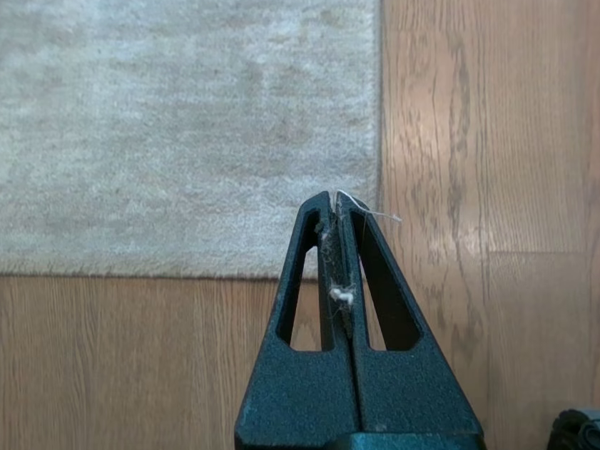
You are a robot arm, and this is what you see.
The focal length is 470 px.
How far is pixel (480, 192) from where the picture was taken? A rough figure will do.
The camera's distance to pixel (480, 192) comes out to 615 mm.
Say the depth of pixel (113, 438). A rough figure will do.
In camera coordinates, pixel (113, 438) has a depth of 591 mm.
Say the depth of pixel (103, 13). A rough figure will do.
As far as I can tell, pixel (103, 13) is 637 mm from the camera.
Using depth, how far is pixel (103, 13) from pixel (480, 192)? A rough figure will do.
The vector from pixel (103, 13) to pixel (480, 192) has a length of 570 mm.
